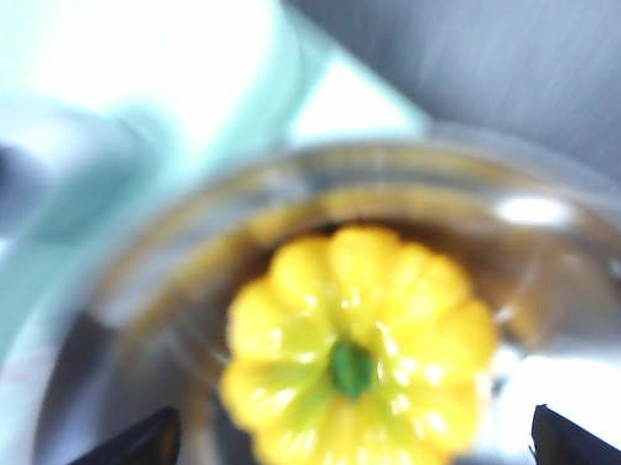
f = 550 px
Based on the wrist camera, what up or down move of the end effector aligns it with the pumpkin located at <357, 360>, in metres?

up by 0.005

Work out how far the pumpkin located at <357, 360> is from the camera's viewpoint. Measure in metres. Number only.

0.140

